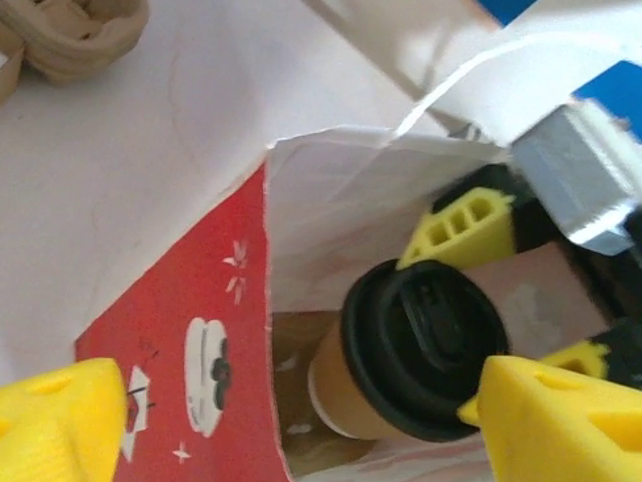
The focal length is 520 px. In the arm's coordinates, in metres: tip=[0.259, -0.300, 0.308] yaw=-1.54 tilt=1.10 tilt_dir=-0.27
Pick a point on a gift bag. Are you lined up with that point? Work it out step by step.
Gift bag: pixel (334, 199)
Where the gripper would land, going straight down: (57, 481)
Gap right in the image: about 0.064 m
Gap up in the image: about 0.102 m
Image right, in the arm's axes = (cos(yaw), sin(yaw)) = (cos(-1.54), sin(-1.54)) = (0.031, -1.000)
Image up, in the arm's axes = (-sin(yaw), cos(yaw)) = (1.000, 0.031)
Move = gap right * image right + gap up * image up = 0.064 * (0.031, -1.000) + 0.102 * (1.000, 0.031) = (0.104, -0.061) m
New position = tip + move = (0.259, -0.300) + (0.104, -0.061) = (0.363, -0.361) m
Distance to move = sqrt(0.104^2 + (-0.061)^2) = 0.121 m
Lined up (within 0.02 m)? 0.121 >= 0.02, so no
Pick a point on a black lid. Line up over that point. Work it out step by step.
Black lid: pixel (421, 329)
Where the gripper would land, going straight down: (57, 481)
Gap right in the image: about 0.116 m
Gap up in the image: about 0.053 m
Image right, in the arm's axes = (cos(yaw), sin(yaw)) = (cos(-1.54), sin(-1.54)) = (0.031, -1.000)
Image up, in the arm's axes = (-sin(yaw), cos(yaw)) = (1.000, 0.031)
Move = gap right * image right + gap up * image up = 0.116 * (0.031, -1.000) + 0.053 * (1.000, 0.031) = (0.057, -0.114) m
New position = tip + move = (0.259, -0.300) + (0.057, -0.114) = (0.316, -0.414) m
Distance to move = sqrt(0.057^2 + (-0.114)^2) = 0.127 m
Lined up before moving (within 0.02 m)? 0.127 >= 0.02, so no
